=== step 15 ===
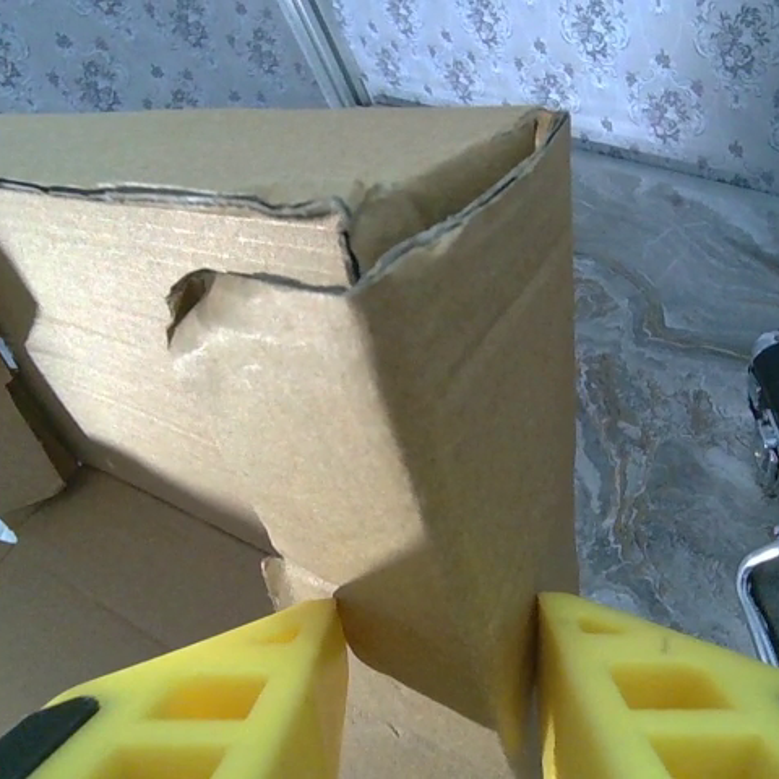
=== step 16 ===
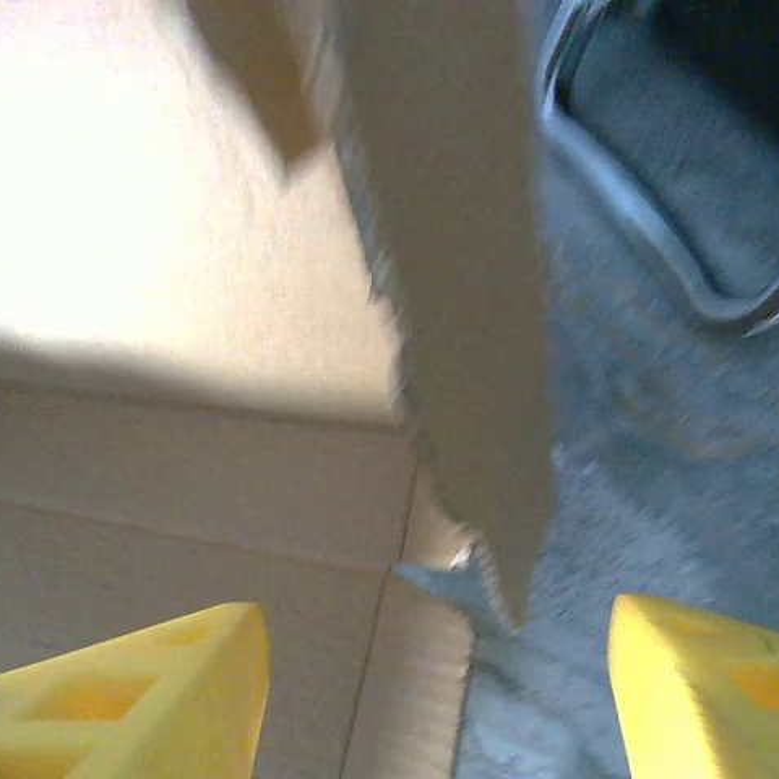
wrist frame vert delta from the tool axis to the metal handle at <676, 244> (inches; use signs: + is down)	-1.5
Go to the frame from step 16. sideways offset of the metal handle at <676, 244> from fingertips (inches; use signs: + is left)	-2.3
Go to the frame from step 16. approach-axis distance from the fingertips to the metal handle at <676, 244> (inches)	3.4
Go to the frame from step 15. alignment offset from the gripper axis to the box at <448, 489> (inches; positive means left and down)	(+0.0, -1.3)
